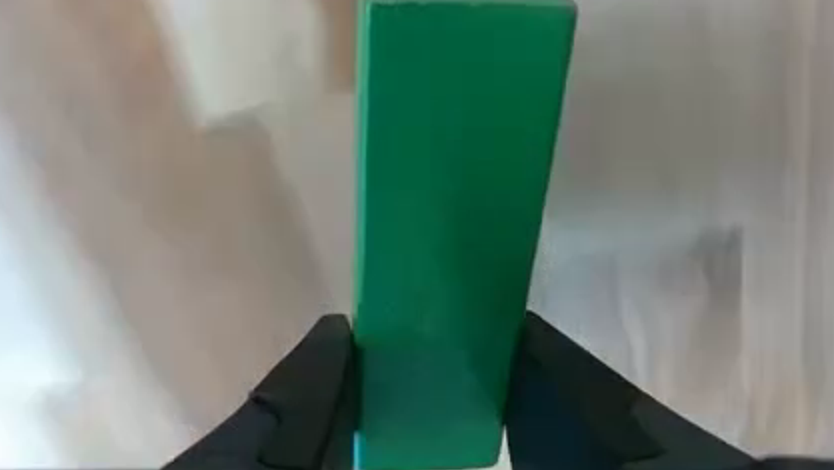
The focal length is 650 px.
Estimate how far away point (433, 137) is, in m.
0.078
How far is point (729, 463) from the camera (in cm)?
6.2
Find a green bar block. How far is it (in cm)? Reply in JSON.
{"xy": [461, 41], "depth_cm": 7.3}
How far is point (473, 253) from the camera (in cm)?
8.6
